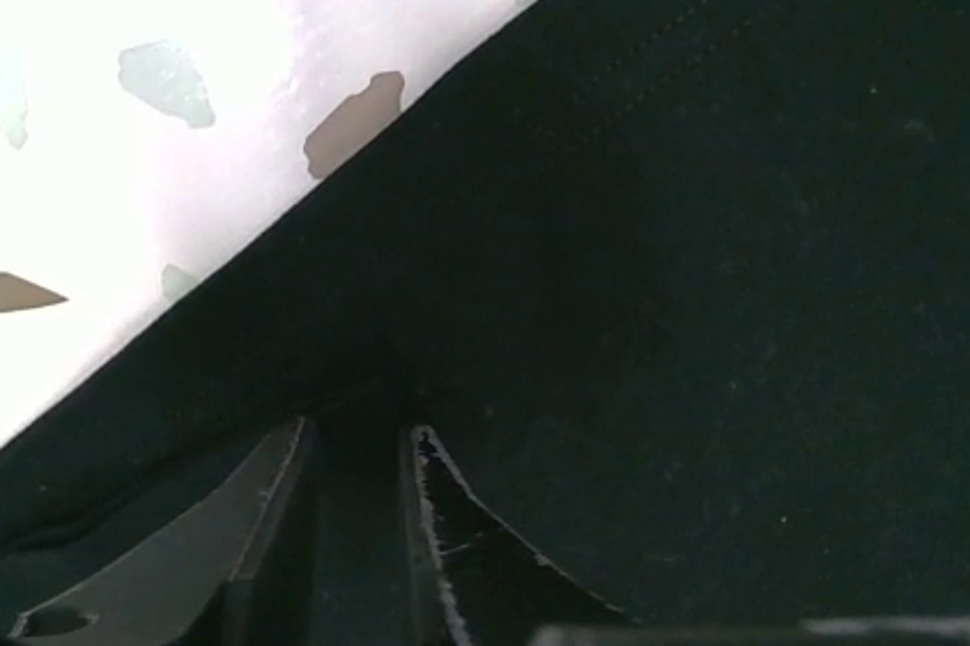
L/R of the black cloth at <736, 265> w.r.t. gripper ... right
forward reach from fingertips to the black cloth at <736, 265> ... 1.7 centimeters
